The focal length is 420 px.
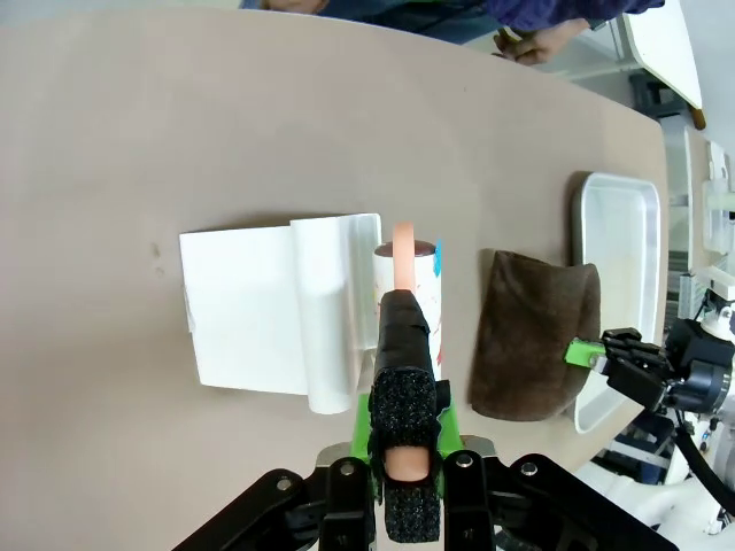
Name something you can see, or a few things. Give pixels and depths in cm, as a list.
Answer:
- stand (265,311): 23.8 cm
- roller (416,270): 22.1 cm

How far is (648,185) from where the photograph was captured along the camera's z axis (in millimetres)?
563

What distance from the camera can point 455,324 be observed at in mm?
384

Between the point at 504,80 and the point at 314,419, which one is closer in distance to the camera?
the point at 314,419

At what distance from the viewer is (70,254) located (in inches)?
8.38

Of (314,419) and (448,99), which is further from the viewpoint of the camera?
(448,99)

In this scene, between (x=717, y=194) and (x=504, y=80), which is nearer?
(x=504, y=80)

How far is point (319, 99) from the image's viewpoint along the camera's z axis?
11.38 inches

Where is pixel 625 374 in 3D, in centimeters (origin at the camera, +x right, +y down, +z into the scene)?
(23.5, 8.5, 32.4)

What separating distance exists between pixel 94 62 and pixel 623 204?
2.199 feet

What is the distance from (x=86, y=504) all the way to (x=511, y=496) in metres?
0.295

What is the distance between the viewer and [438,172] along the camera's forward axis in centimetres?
35.5

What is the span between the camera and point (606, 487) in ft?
2.226

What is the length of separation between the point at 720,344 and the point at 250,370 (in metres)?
0.415

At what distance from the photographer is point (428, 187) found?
351 mm

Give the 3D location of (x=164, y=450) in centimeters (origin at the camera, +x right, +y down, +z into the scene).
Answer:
(-14.4, 12.0, 25.6)

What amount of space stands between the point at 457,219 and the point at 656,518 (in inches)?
28.76

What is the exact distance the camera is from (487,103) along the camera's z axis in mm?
379
